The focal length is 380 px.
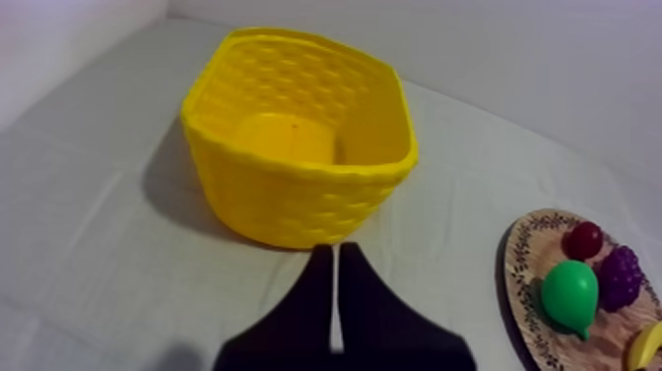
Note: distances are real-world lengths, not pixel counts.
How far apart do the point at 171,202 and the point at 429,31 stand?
55.1cm

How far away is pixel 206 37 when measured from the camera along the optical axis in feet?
2.231

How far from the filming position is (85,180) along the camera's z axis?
0.345 metres

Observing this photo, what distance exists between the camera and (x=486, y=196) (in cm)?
49.9

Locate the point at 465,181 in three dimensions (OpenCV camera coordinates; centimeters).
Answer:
(18.9, -1.1, 51.4)

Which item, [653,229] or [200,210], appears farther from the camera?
[653,229]

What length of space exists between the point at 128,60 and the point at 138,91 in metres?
0.114

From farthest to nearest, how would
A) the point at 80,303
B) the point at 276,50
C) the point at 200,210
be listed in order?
the point at 276,50 > the point at 200,210 > the point at 80,303

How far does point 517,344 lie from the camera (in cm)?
32.1

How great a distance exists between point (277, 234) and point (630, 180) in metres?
0.894

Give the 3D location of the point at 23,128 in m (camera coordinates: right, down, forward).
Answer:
(-0.404, -0.079, 0.375)

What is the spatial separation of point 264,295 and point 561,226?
1.416 ft

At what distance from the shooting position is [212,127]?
365 mm

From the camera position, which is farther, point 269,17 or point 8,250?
point 269,17

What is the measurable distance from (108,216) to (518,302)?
41.8cm

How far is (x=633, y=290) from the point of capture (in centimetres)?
35.6

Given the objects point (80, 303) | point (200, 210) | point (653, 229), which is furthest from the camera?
point (653, 229)

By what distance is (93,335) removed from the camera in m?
0.234

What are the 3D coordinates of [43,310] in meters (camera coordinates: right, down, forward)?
(-0.233, 0.099, 0.232)

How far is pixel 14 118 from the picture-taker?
380 mm

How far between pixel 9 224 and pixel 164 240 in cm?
17.2

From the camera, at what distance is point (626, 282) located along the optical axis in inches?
14.16

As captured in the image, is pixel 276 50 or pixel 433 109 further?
pixel 433 109
